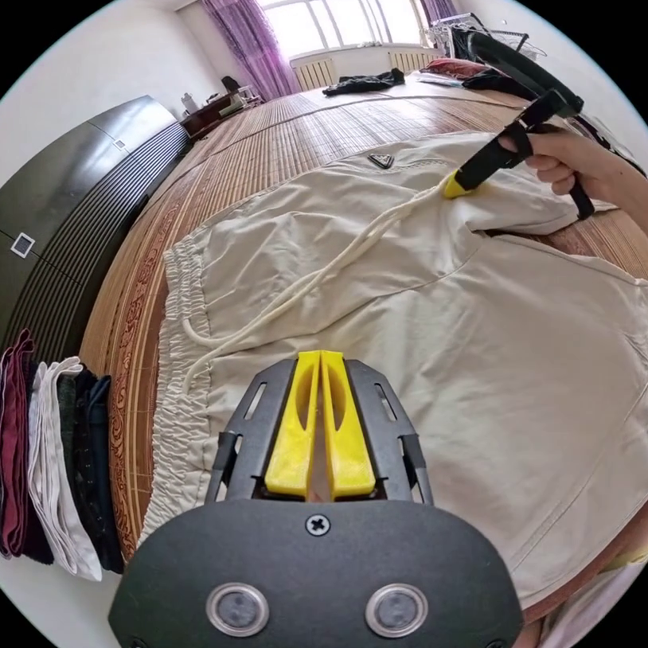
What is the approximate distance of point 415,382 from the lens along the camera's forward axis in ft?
0.625

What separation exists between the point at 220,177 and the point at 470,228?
723 millimetres

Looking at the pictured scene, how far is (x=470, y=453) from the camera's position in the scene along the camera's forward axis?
15.2 cm

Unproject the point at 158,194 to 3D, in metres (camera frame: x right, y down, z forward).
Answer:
(-0.883, -0.745, 0.934)

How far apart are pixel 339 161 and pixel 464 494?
2.010 feet

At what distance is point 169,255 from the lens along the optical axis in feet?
1.493

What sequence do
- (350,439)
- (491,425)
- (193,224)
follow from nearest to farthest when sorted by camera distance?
1. (350,439)
2. (491,425)
3. (193,224)

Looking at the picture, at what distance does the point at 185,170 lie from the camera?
0.881 meters

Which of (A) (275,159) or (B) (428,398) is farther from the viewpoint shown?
(A) (275,159)

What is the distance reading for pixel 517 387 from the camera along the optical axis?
0.522ft

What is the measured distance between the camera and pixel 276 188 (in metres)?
0.453

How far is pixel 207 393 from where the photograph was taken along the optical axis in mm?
244

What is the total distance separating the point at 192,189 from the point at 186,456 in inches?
32.81

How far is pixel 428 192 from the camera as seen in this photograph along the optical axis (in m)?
0.315

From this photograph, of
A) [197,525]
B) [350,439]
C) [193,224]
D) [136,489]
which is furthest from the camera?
[193,224]

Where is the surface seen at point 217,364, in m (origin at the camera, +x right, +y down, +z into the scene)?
(-0.133, 0.047, 0.258)

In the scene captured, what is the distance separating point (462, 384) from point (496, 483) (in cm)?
10.0

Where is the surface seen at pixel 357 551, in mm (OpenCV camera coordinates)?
(8, 52, 34)

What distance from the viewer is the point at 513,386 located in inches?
6.33

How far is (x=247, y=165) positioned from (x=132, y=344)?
23.36 inches

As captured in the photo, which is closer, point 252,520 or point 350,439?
point 252,520

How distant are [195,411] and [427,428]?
25.8 cm

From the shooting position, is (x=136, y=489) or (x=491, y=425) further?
(x=136, y=489)
